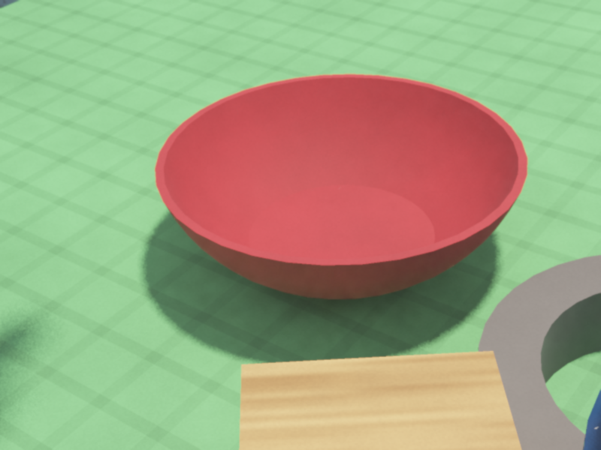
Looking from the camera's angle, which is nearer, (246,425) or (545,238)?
(246,425)

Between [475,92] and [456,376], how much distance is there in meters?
0.250

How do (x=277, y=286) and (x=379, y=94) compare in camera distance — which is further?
(x=379, y=94)

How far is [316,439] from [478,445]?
34mm

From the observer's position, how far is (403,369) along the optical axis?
0.228 m

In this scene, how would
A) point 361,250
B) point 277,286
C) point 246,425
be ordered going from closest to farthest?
1. point 246,425
2. point 277,286
3. point 361,250

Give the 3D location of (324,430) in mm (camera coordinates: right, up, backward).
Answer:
(5, -44, -213)

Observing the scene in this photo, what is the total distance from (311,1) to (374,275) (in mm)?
297

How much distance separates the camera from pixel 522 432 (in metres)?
0.247

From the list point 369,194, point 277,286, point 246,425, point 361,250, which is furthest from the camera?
point 369,194

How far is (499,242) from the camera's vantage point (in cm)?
35.5

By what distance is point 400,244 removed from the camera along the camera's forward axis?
1.147ft

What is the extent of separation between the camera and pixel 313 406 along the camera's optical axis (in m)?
0.219

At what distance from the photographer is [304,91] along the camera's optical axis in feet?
1.269

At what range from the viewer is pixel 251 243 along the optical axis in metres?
0.354

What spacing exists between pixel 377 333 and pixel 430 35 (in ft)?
0.772

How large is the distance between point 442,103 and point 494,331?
0.121 m

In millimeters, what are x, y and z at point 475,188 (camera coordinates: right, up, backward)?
(62, 13, -353)

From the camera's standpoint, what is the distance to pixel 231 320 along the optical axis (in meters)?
0.325

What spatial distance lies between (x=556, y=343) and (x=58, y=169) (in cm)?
22.1

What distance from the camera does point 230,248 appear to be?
295mm

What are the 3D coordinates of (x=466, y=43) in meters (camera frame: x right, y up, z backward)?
(0.083, 0.092, -0.497)
